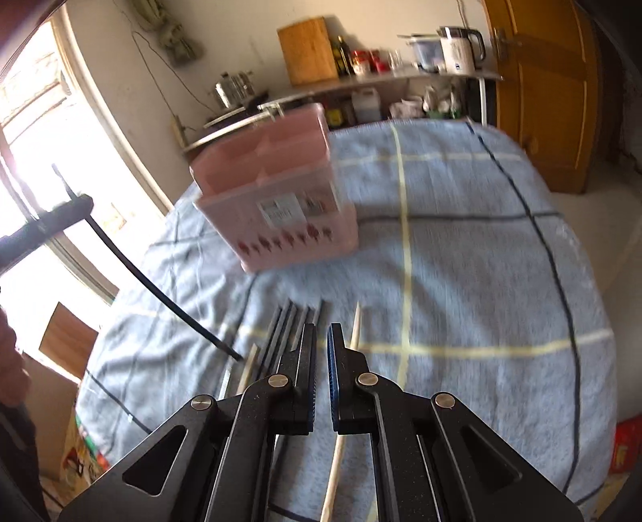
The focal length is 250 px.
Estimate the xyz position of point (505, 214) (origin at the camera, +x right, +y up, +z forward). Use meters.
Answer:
(0.217, 0.064, 0.222)

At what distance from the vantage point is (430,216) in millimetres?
258

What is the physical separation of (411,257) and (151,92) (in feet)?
5.598

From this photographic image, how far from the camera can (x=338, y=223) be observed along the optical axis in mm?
241

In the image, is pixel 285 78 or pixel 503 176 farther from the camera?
pixel 285 78

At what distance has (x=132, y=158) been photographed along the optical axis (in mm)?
1027

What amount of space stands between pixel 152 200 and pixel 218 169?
1411 millimetres

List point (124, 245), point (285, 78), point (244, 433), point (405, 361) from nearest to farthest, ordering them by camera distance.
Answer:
point (244, 433) → point (405, 361) → point (285, 78) → point (124, 245)

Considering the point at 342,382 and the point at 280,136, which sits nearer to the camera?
the point at 342,382

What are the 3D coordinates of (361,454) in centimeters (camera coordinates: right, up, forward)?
(3.0, -13.4, 14.0)

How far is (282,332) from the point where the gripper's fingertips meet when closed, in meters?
0.108

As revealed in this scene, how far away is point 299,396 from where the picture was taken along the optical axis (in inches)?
2.88

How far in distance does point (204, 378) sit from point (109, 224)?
4.291 m

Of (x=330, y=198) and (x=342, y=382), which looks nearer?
(x=342, y=382)

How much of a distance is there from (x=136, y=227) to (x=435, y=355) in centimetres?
364.8

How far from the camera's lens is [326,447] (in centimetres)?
15.1

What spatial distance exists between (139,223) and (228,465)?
366.4 centimetres

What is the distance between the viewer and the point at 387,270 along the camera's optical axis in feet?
0.763

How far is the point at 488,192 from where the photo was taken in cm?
25.1

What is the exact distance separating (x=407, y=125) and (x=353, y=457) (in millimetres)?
534

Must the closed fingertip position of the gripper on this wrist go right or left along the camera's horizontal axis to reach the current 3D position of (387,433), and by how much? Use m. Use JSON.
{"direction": "right", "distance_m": 0.017}

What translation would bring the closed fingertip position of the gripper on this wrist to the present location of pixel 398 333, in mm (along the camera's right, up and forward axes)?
(63, -16, 61)

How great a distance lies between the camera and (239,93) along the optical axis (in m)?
1.102

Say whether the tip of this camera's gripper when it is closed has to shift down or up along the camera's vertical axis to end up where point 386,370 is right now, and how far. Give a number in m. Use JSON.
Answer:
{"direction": "down", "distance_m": 0.041}

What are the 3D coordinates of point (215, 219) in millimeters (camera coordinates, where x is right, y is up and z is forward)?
(-108, 52, 238)

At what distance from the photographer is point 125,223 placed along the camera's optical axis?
3.132m

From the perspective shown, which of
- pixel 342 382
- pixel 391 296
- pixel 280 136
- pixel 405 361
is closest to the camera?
pixel 342 382
